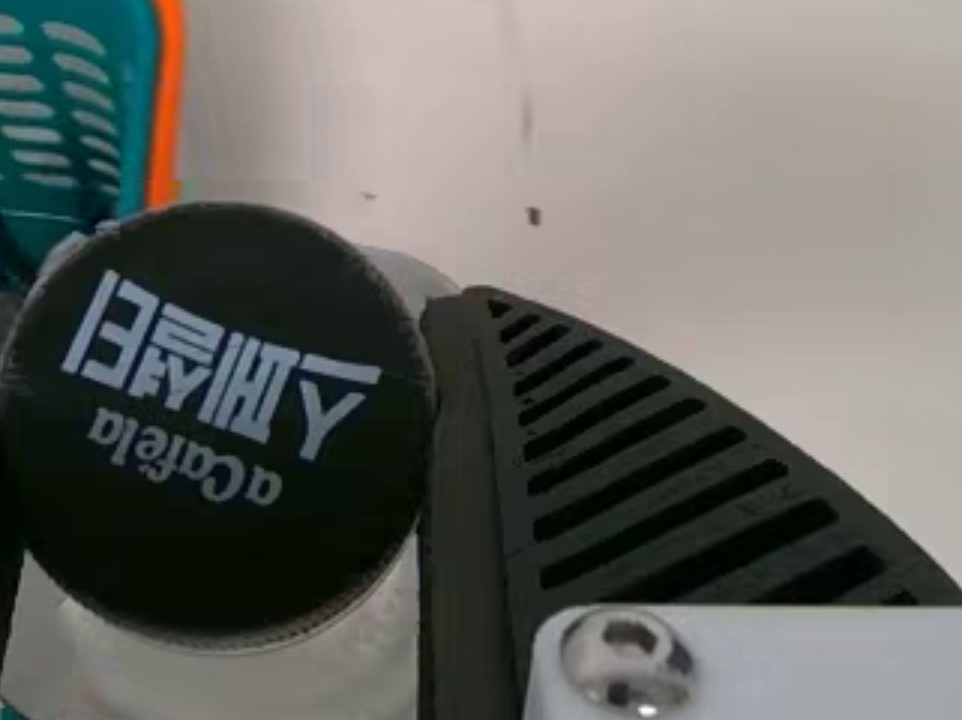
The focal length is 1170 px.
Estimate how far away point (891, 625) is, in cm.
6.9
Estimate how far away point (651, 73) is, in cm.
40.9
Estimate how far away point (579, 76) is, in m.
0.409
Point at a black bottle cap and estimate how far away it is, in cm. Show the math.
Position in the image: (214, 379)
Opposite edges: (212, 205), (212, 640)
Size in the image = 640 − 205 = 435 px
Physical size ≈ 3.8 cm
Depth = focal length × physical size ÷ size in the image = 1170 × 3.8 ÷ 435 = 10.2 cm
